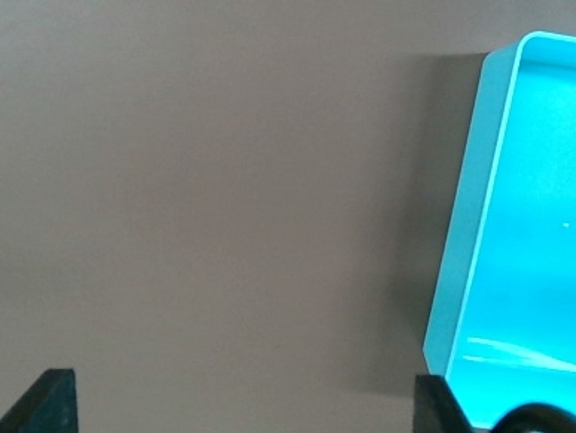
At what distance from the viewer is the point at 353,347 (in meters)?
0.579

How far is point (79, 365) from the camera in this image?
0.581m

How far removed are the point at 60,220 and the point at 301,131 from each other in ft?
0.798

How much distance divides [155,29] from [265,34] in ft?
0.325

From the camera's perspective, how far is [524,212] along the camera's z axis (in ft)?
1.797

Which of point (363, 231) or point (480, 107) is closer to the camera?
point (480, 107)

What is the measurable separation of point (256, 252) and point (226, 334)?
8.9 cm

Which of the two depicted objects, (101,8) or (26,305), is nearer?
(101,8)

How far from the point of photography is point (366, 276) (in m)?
0.562

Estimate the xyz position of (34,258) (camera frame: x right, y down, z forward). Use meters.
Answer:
(-0.243, 0.040, 0.555)

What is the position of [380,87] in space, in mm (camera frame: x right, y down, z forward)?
(84, -119, 520)

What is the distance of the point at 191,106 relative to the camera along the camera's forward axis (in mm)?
522

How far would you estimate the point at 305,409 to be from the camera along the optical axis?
0.594 m

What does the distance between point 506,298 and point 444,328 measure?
0.098 meters

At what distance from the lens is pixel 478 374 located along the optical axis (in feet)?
1.847

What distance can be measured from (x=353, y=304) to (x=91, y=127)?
0.300m

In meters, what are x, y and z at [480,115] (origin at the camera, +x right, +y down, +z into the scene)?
(0.168, -0.089, 0.499)

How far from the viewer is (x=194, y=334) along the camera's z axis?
1.884 ft

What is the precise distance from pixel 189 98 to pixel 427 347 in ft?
1.057

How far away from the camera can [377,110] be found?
525 millimetres

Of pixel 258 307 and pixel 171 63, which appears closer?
pixel 171 63
